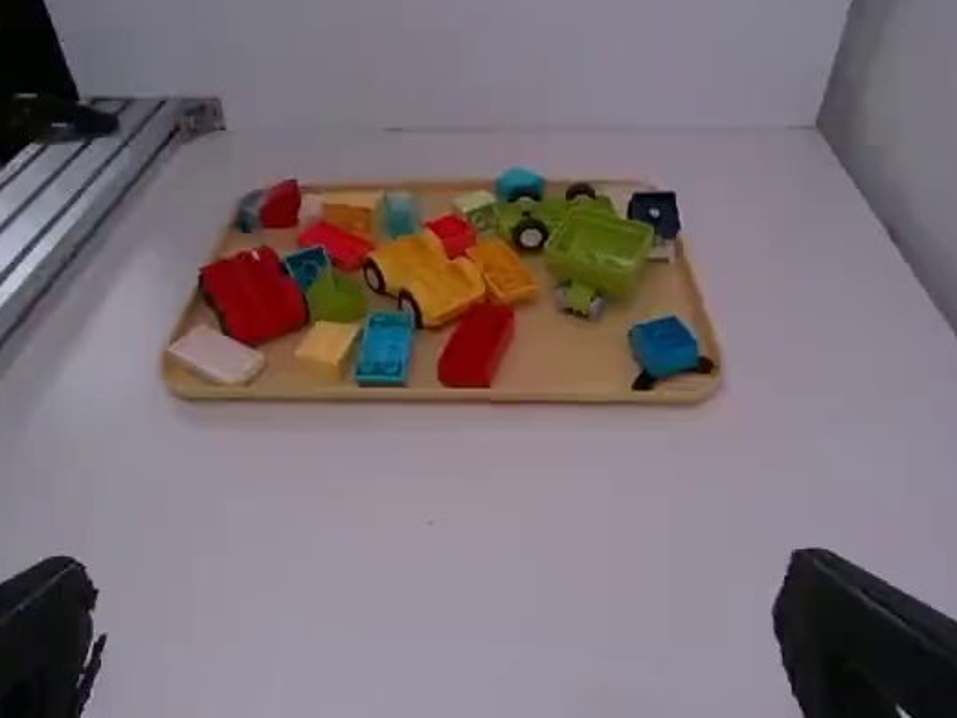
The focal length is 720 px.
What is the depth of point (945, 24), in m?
0.552
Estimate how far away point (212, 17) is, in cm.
71.7
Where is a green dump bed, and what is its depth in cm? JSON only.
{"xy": [597, 248], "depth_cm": 52.4}
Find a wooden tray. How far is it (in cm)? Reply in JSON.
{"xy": [616, 390], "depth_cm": 46.5}
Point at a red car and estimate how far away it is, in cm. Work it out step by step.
Position in the image: (252, 296)
Edge pixels: (216, 315), (292, 277)
Apparent span = √((292 - 216)² + (315 - 277)²) = 85 px
Physical span ≈ 6.0 cm
Depth = focal length · physical span / apparent span = 720 · 6.0 / 85 = 50.8 cm
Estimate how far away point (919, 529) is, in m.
0.382
